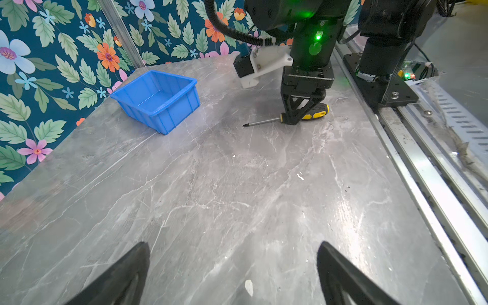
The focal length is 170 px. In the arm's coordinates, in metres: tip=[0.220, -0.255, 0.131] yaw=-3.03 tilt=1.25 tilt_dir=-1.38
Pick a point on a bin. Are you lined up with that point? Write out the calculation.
Bin: at (169, 116)
Where the gripper would land, going straight down: (261, 289)
Error right in the image ≈ -0.166 m
Error up in the image ≈ 0.288 m
Image right, in the arm's axes = (cos(yaw), sin(yaw)) = (cos(-3.03), sin(-3.03)) = (-0.994, -0.111)
Image up, in the arm's axes = (-sin(yaw), cos(yaw)) = (0.111, -0.994)
Move = error right * image right + error up * image up = -0.166 * (-0.994, -0.111) + 0.288 * (0.111, -0.994) = (0.197, -0.268) m
Target = tip + move = (0.220, -0.255) + (0.197, -0.268) = (0.417, -0.523) m
Distance to move = sqrt(0.197^2 + (-0.268)^2) = 0.333 m
Lined up (within 0.02 m)? 0.333 >= 0.02, so no
